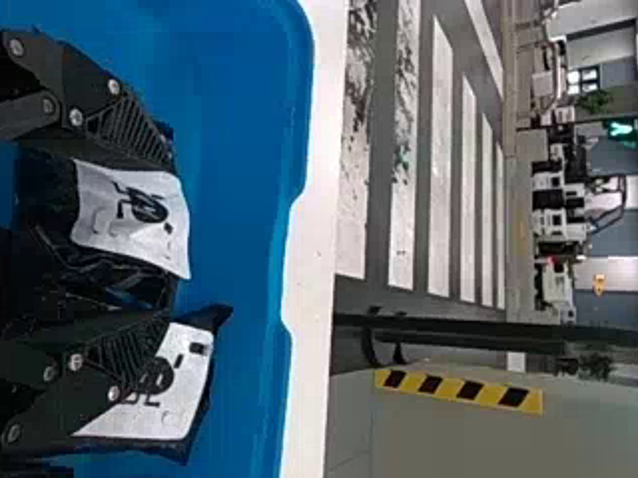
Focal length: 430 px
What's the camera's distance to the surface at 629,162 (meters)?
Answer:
around 6.430 m
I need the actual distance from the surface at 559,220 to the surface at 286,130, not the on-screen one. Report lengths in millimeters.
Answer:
around 7680 mm
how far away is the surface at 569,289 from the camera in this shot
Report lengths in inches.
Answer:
around 270.2 in
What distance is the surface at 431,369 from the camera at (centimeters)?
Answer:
around 229.4 cm
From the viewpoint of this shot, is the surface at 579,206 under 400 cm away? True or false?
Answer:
false
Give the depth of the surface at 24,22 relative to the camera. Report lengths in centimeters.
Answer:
around 19.9 cm
